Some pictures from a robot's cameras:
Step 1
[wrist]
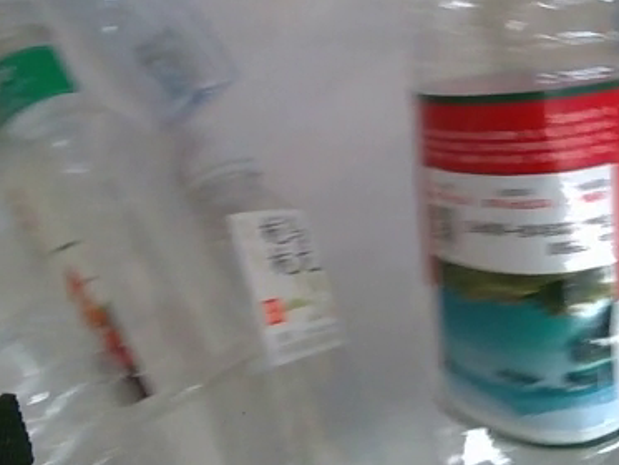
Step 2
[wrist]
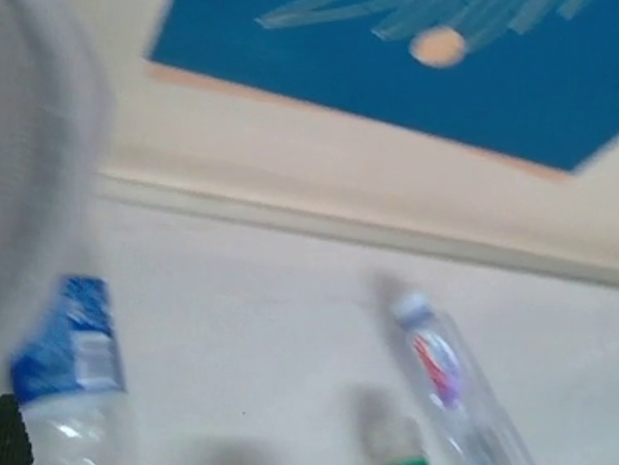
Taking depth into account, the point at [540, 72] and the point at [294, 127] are 198 mm apart.
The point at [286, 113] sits 509 mm from the camera.
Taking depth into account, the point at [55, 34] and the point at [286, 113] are 293 mm apart.
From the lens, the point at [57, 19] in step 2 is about 227 mm away.
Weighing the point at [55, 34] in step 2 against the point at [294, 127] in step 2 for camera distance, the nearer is the point at [55, 34] in step 2.
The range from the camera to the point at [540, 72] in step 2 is 493 mm.
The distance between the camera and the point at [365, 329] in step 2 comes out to 579 mm.
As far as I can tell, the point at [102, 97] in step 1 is 370 mm from the camera.
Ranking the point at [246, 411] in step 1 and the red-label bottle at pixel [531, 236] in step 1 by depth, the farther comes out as the point at [246, 411] in step 1.
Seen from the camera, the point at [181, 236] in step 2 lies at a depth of 542 mm.
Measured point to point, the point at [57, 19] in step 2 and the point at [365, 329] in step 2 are 410 mm apart.
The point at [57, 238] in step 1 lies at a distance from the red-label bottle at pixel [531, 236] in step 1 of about 210 mm.
